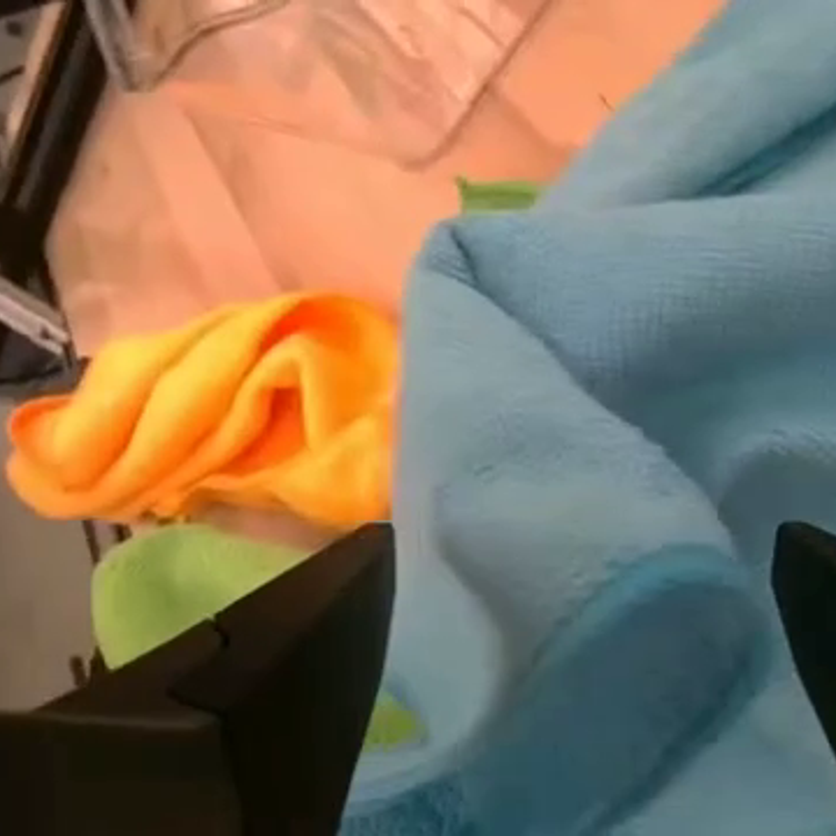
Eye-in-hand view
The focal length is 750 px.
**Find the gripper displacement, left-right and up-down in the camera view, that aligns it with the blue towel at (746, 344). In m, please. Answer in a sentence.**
Go 0.028 m right and 0.022 m up.

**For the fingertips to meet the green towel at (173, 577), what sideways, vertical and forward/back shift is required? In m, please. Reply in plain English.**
0.142 m left, 0.096 m down and 0.146 m forward in the hand's frame.

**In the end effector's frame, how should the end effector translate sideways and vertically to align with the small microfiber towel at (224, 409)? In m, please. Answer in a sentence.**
The in-plane displacement from the gripper axis to the small microfiber towel at (224, 409) amounts to 0.143 m left and 0.054 m down.

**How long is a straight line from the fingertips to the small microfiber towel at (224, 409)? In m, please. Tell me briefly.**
Approximately 0.262 m.

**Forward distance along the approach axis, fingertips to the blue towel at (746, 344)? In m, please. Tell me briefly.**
About 0.033 m, forward only.

